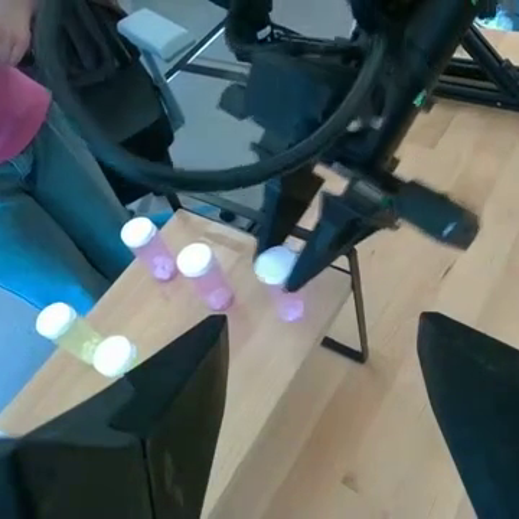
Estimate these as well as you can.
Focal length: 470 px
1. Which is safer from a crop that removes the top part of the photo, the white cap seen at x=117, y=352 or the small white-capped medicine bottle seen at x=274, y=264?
The white cap.
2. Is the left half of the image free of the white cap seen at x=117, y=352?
No.
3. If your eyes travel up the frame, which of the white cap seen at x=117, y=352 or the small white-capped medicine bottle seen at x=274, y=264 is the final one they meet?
The small white-capped medicine bottle.
